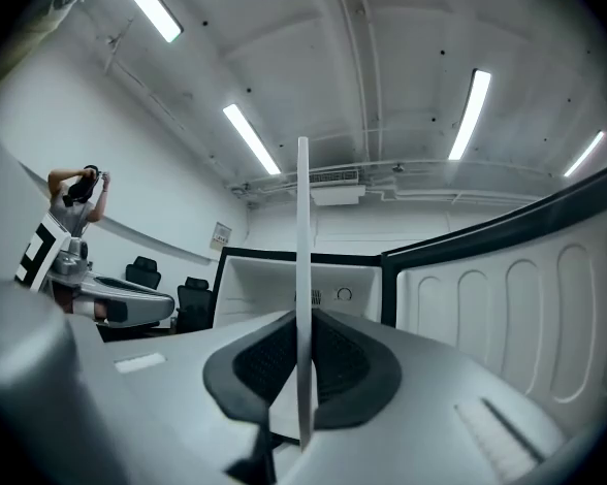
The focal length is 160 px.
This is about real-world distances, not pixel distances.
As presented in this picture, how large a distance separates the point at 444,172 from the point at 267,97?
325.7cm

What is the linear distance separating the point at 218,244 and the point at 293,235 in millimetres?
1574

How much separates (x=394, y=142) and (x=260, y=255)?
2.981 metres

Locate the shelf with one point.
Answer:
(301, 234)

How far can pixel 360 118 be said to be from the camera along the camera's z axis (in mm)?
1776

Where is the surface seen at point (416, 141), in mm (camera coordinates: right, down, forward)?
(1926, -1709, 1995)

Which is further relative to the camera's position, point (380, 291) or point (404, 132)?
point (404, 132)

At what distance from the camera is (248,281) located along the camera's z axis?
0.477 meters

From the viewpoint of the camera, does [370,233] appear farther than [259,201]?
No

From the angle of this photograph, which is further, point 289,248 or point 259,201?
point 259,201

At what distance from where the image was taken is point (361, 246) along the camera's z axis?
2.713m

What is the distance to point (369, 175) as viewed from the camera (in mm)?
2519

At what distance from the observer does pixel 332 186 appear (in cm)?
256.3

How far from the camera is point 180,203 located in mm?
2193

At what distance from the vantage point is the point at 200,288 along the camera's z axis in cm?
194.5

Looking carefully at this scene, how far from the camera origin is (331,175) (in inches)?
94.73

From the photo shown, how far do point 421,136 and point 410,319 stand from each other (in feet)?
10.161

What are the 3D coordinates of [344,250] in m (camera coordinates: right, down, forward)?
(0.748, 0.145, 2.803)
